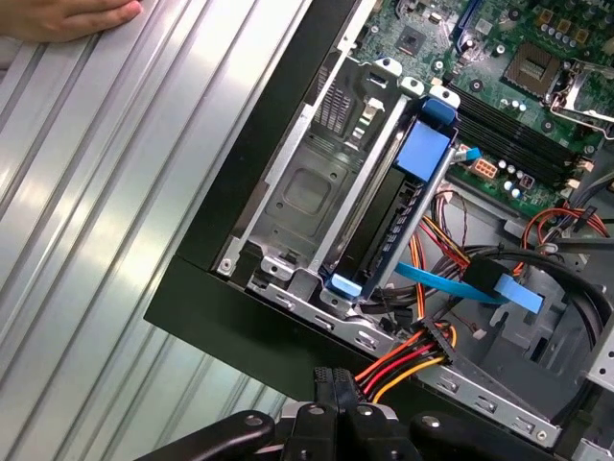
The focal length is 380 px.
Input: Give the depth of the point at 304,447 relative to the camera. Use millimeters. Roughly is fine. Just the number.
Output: 88
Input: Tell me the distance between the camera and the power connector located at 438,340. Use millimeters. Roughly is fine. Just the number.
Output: 180
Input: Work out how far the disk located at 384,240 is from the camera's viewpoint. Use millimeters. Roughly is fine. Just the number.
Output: 206
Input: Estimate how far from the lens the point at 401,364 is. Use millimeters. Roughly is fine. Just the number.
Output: 181
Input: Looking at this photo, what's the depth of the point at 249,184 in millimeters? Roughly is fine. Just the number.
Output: 183
